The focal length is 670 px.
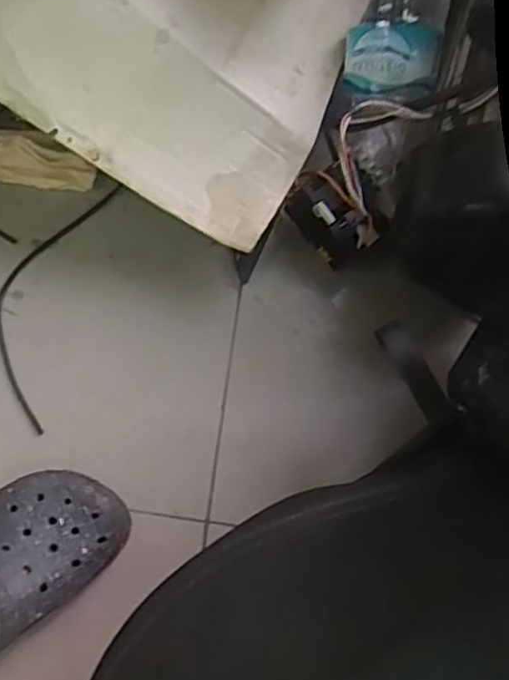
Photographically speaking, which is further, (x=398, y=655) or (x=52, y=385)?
(x=52, y=385)

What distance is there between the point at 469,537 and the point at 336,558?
99 millimetres

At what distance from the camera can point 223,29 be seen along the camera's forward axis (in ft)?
2.20

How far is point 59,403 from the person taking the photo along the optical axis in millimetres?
664

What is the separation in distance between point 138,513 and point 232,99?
0.41 metres

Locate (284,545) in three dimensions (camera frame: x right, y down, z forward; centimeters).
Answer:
(2.1, 14.8, 47.8)

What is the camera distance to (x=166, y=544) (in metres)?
0.63

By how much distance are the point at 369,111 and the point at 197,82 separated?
16.3 cm

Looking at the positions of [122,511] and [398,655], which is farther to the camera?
[122,511]

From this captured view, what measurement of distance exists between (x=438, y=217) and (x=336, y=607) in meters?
0.35

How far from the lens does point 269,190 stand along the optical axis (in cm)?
66.4

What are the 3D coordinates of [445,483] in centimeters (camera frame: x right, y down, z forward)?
(14.2, 10.8, 51.1)

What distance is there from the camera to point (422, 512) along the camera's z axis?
0.50 metres

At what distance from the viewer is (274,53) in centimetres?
69.4

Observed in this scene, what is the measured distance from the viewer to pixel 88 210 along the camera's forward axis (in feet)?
2.41

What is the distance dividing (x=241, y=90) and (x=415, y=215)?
8.26 inches

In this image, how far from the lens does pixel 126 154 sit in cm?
63.2

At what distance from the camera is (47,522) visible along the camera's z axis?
1.894ft

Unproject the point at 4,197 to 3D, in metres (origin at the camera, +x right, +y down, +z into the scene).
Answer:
(-0.273, -0.154, 0.723)

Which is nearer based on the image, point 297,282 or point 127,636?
point 127,636

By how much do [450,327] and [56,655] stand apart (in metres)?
0.49

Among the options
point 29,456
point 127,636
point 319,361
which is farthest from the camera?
point 319,361

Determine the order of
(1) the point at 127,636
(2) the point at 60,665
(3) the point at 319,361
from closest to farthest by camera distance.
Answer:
(1) the point at 127,636
(2) the point at 60,665
(3) the point at 319,361
